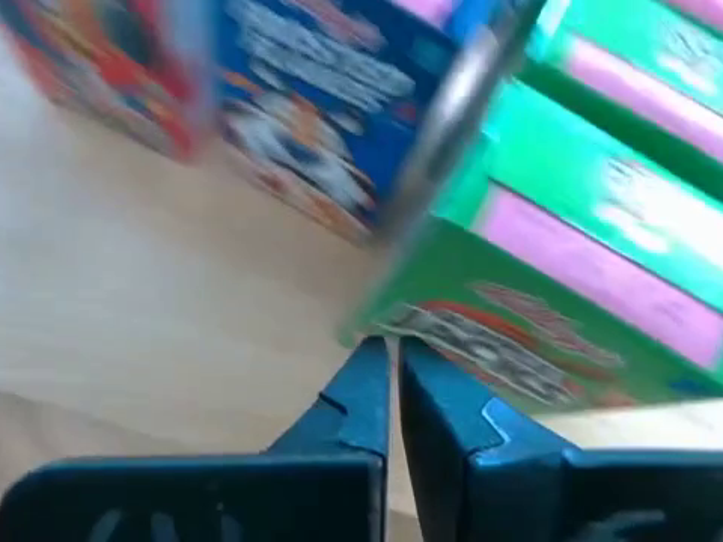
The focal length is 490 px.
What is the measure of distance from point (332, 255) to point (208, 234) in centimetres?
5.5

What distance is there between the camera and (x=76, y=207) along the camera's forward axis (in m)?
0.206

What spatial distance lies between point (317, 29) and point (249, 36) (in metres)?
0.027

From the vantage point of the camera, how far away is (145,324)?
19.6 centimetres

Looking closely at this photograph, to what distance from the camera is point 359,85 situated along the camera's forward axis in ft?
0.481

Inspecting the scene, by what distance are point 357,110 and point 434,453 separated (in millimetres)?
115

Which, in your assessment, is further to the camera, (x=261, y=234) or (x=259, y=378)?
(x=261, y=234)

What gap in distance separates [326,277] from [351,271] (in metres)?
0.012

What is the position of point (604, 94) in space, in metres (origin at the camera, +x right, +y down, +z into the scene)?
(0.058, -0.042, 0.117)

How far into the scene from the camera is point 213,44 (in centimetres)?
15.9

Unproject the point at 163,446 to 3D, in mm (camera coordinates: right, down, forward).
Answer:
(-76, 67, 184)

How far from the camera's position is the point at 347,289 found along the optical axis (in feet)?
0.723

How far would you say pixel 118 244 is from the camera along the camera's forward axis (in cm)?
20.5

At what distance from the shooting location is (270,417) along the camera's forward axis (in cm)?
19.5

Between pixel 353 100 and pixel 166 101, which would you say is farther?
pixel 166 101

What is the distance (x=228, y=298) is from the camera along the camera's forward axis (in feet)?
0.679

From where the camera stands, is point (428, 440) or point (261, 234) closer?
point (428, 440)

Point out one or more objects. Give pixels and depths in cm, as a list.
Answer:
- green box (585,271): 10.0 cm
